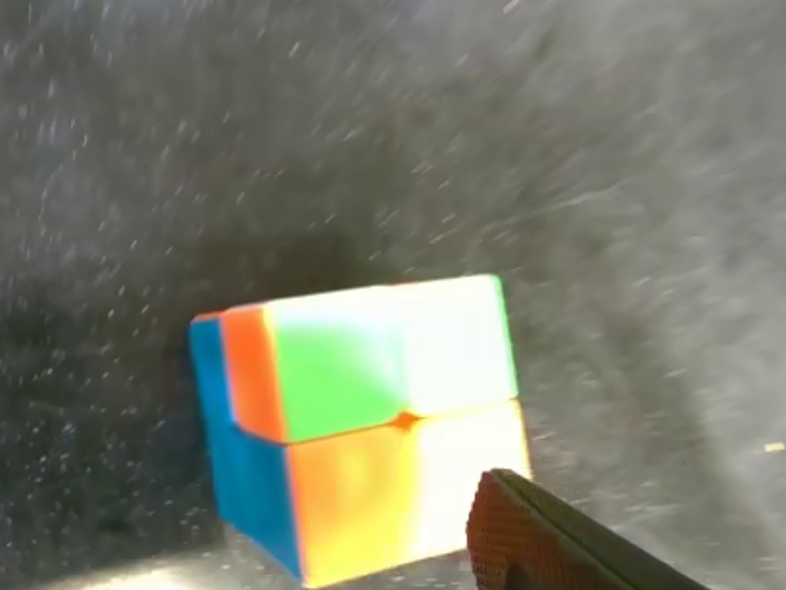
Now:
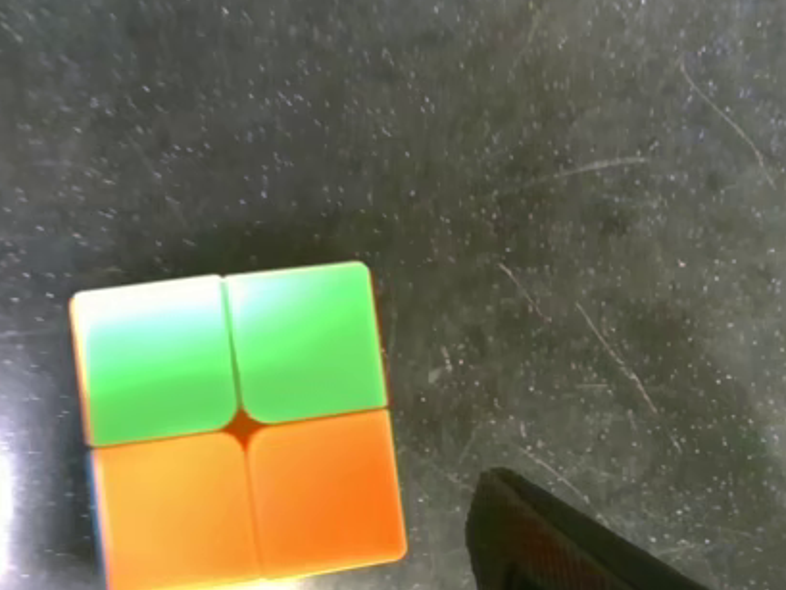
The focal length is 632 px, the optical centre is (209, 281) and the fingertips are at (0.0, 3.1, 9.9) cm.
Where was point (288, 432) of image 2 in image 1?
[439, 423]
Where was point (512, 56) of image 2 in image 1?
[517, 107]
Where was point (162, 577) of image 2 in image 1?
[350, 560]
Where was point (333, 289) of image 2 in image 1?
[473, 299]
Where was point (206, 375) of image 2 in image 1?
[380, 375]
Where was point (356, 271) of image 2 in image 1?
[486, 284]
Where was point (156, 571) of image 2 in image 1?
[346, 555]
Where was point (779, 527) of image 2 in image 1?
[715, 492]
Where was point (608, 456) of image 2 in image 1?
[597, 441]
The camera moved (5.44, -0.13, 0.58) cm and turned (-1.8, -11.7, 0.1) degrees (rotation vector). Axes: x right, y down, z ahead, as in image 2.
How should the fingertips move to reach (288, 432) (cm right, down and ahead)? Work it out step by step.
In image 1: (439, 423)
Lens distortion: small
Without the rotation = (439, 423) rotated by (1.8, 11.7, -0.1) degrees = (597, 415)
Parallax in x = 597 - 288 = 309 px
Pixels from centre = 597 - 209 = 388 px
Depth = (focal length * move right - pixels from centre * move ahead) / parallax = (632 * 5.44 - 388 * 0.58) / 309 = (3438.08 - 225.04) / 309 = 3213.04 / 309 = 10.4 cm
Right of the camera = (x - centre x) * depth / focal length = (288 - 209) * 10.4 / 632 = 1.3 cm
Down from the camera = (y - centre y) * depth / focal length = (432 - 281) * 10.4 / 632 = 2.5 cm
From the fingertips = (right, down, depth) - fingertips = (1.3, 2.5, 10.4) - (0.0, 3.1, 9.9) = (1.3, -0.6, 0.5) cm
Is that point where the fingertips would close? maybe
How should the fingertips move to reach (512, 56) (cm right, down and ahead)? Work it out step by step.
In image 1: (517, 107)
Lens distortion: small
Without the rotation = (517, 107) rotated by (1.8, 11.7, -0.1) degrees = (701, 59)
Parallax in x = 701 - 512 = 189 px
Pixels from centre = 701 - 209 = 492 px
Depth = (focal length * move right - pixels from centre * move ahead) / parallax = (632 * 5.44 - 492 * 0.58) / 189 = (3438.08 - 285.36) / 189 = 3152.72 / 189 = 16.7 cm
Right of the camera = (x - centre x) * depth / focal length = (512 - 209) * 16.7 / 632 = 8.0 cm
Down from the camera = (y - centre y) * depth / focal length = (56 - 281) * 16.7 / 632 = -5.9 cm
From the fingertips = (right, down, depth) - fingertips = (8.0, -5.9, 16.7) - (0.0, 3.1, 9.9) = (8.0, -9.0, 6.8) cm
Is that point where the fingertips would close? no
